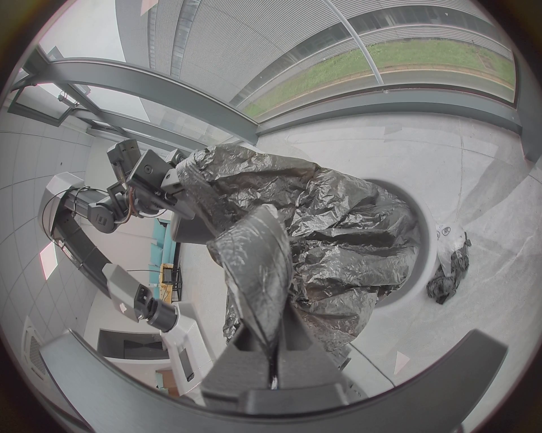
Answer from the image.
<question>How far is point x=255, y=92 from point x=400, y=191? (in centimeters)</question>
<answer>82.2</answer>
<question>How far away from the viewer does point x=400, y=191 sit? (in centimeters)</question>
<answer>33.7</answer>
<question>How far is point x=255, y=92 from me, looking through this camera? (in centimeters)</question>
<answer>64.6</answer>
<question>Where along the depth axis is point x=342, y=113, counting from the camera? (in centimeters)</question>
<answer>50.0</answer>
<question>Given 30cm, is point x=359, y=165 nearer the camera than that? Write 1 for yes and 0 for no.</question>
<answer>0</answer>
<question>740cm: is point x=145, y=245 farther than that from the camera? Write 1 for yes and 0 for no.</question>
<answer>0</answer>
